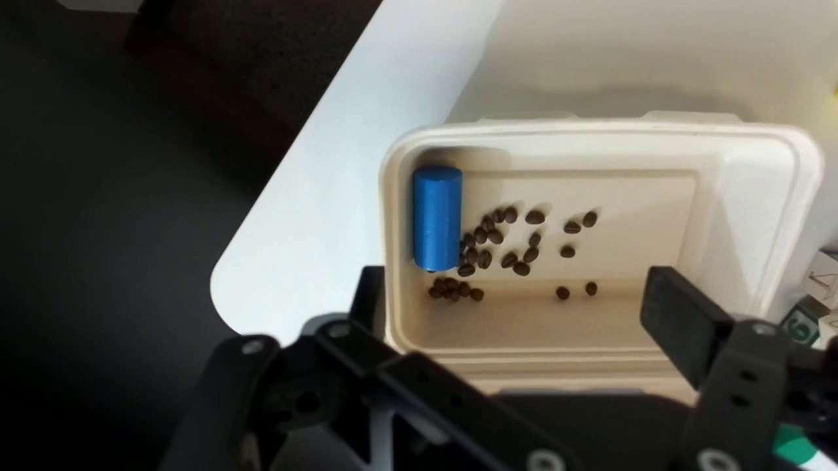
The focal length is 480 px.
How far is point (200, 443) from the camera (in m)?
0.080
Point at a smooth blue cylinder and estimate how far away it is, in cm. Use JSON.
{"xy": [437, 180], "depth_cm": 27.6}
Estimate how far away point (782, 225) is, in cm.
27.5
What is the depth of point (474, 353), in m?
0.308
